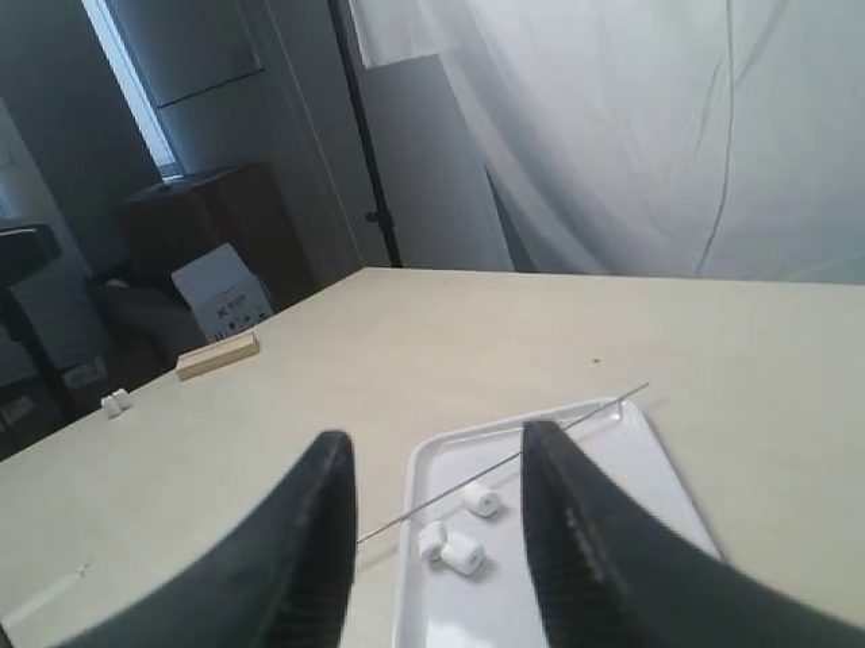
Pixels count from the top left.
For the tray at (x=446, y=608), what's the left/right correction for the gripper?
Probably 11 mm right.
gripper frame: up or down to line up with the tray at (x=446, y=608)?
The gripper should go down.
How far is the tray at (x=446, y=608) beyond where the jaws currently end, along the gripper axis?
About 221 mm.
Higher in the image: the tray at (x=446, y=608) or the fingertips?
In the image, the fingertips appear higher than the tray at (x=446, y=608).
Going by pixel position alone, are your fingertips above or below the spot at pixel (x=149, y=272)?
The fingertips appear below the spot at pixel (x=149, y=272) in the image.
